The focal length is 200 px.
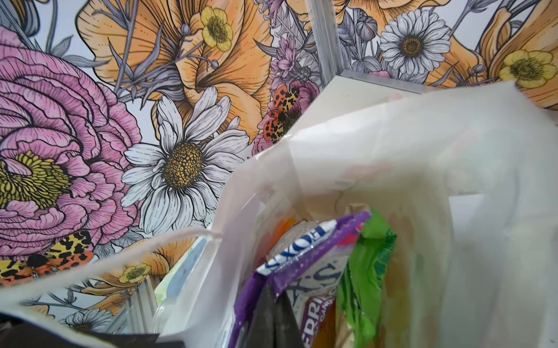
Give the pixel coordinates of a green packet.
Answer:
(368, 271)

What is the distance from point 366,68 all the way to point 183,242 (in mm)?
641

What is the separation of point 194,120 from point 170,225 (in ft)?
0.814

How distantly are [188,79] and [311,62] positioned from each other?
32.3cm

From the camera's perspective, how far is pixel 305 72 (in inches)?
20.34

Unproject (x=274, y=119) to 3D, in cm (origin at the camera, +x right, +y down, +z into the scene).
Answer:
(0.4, -16.4, 52.6)

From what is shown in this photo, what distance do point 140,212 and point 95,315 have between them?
281mm

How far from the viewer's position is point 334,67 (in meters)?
0.538

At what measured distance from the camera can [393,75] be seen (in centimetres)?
45.5

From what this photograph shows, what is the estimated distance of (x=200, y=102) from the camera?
0.390 m

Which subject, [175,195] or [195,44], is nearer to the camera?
[195,44]

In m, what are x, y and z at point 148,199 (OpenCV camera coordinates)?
(-0.265, 0.030, 0.418)

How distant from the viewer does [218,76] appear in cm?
38.6

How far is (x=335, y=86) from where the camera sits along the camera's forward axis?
505 mm

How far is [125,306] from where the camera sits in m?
0.504

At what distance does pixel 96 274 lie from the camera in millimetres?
425

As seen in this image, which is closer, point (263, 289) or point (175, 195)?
point (263, 289)

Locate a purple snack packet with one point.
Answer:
(304, 256)

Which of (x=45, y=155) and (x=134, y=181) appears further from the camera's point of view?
(x=134, y=181)
